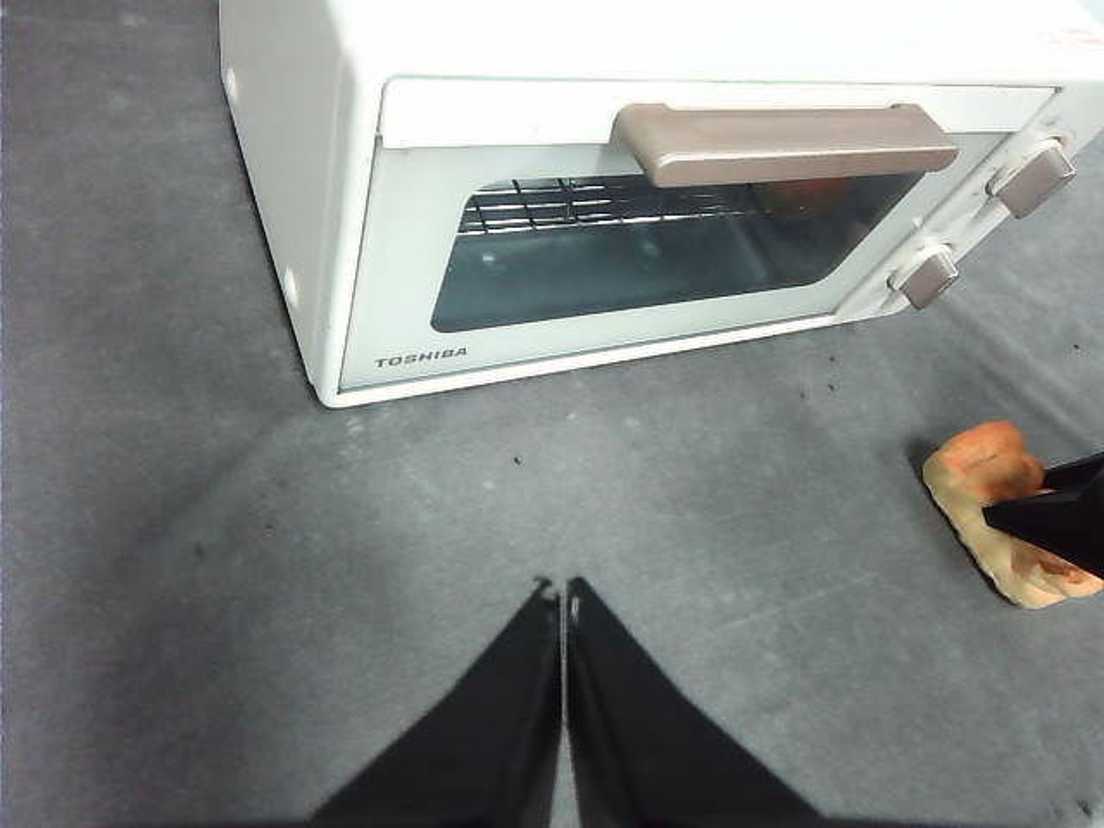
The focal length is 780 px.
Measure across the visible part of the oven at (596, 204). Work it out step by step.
True size: about 37.5 cm
Edge pixels: (257, 204), (1042, 204)
Size in the image = 1042 - 257 = 785 px
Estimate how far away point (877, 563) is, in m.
0.425
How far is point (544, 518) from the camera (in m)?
0.375
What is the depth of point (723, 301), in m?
0.403
